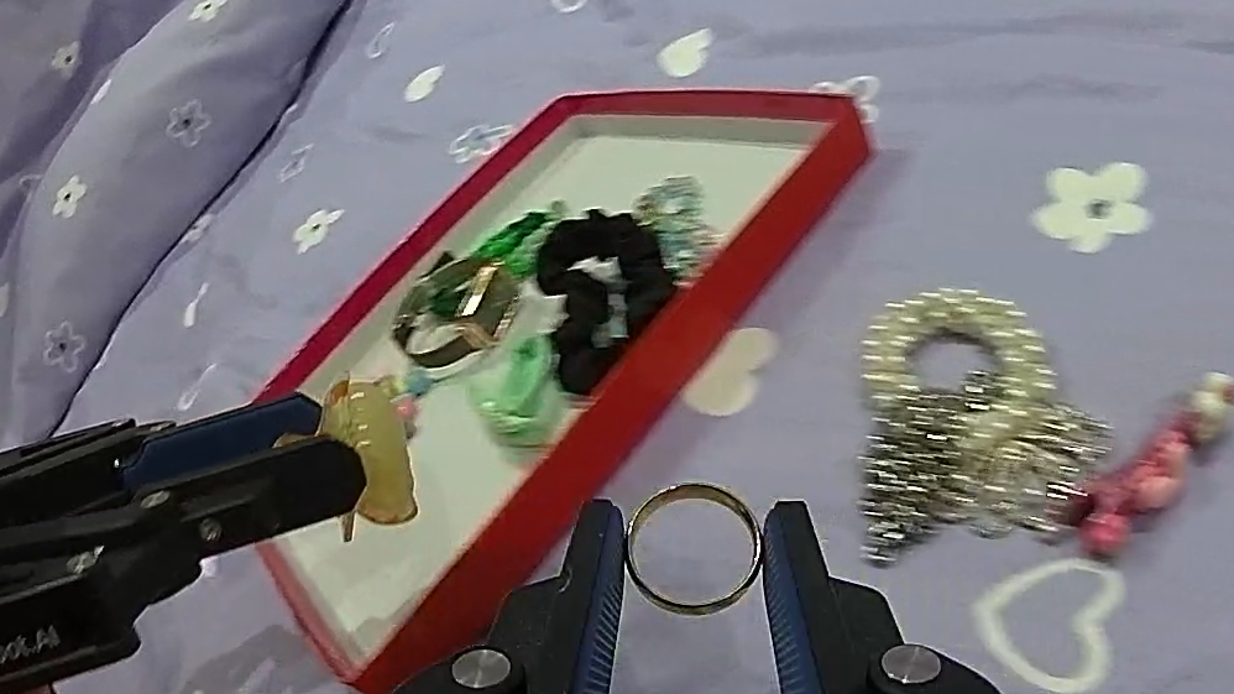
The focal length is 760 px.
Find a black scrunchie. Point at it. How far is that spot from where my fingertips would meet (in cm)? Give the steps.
Where the fingertips would meet: pixel (692, 533), depth ≈ 12.9 cm
Black scrunchie: pixel (584, 239), depth ≈ 31.3 cm
Ahead = object depth - fingertip depth = 31.3 - 12.9 = 18.4 cm
Right of the fingertips ≈ -4.3 cm
Down from the fingertips ≈ -7.1 cm
Total distance = √(ahead² + right² + down²) = √(18.4² + (-4.3)² + (-7.1)²) = 20.2 cm
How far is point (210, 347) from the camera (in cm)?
48.8
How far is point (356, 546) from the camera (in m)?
0.284
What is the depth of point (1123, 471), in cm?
17.4
